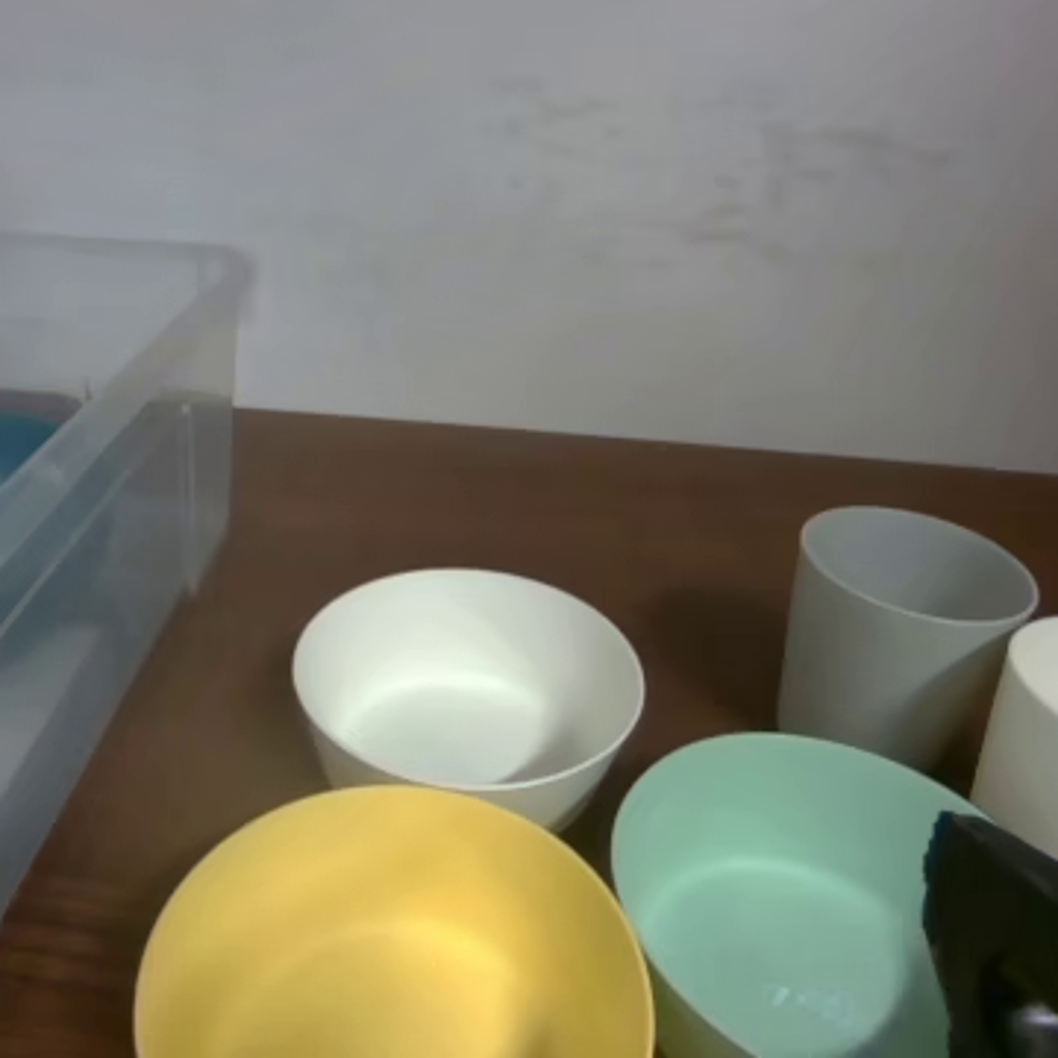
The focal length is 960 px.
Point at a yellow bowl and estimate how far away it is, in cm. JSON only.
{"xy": [389, 927], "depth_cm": 27.9}
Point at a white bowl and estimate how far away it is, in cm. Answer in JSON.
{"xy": [468, 674], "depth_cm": 38.1}
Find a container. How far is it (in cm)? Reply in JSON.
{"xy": [4, 295], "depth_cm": 45.4}
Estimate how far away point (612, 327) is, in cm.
58.3
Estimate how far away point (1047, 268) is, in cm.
54.1
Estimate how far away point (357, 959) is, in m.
0.272
